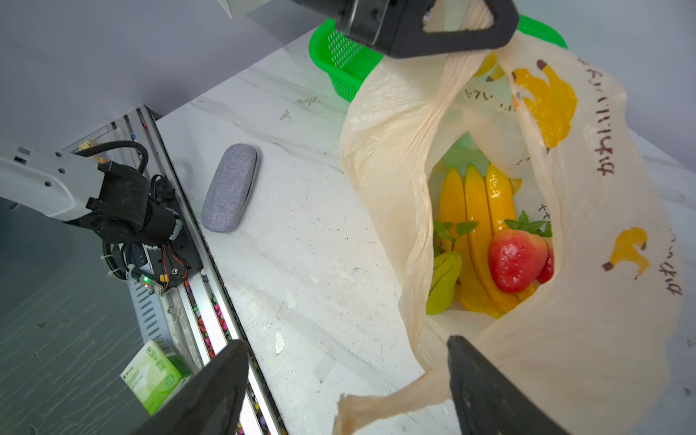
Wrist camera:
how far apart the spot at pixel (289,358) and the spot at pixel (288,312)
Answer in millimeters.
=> 57 millimeters
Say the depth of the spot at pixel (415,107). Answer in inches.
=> About 7.5 inches from the camera.
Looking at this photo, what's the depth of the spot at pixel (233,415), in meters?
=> 0.082 meters, roughly.
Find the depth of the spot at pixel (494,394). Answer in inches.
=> It's roughly 2.5 inches from the lens.
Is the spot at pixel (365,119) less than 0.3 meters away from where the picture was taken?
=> yes
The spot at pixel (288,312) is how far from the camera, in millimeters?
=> Its depth is about 368 millimeters.
